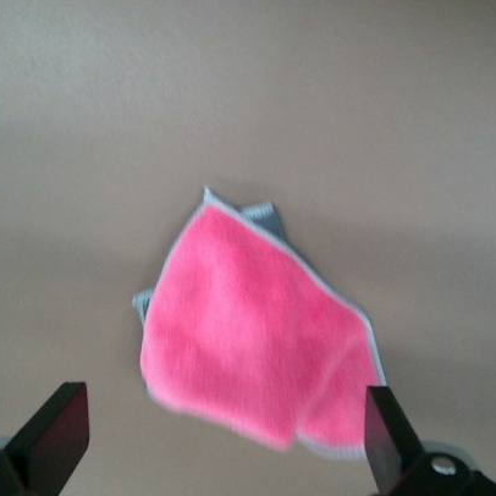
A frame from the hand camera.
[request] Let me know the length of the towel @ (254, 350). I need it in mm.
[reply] 158
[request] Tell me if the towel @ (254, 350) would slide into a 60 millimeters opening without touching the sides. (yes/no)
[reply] no
